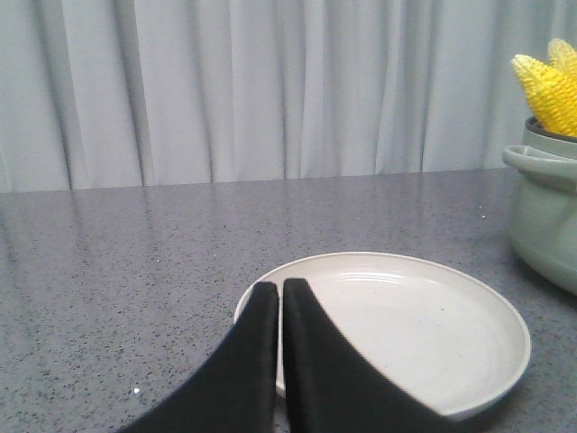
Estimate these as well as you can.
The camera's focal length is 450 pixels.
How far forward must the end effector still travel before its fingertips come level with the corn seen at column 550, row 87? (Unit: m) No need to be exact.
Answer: ~0.27 metres.
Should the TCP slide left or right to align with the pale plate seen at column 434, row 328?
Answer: Right.
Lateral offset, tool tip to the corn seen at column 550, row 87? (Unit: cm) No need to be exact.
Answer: 23 centimetres right.
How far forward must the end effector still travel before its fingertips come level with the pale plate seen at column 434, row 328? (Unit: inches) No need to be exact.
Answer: ~7 inches.
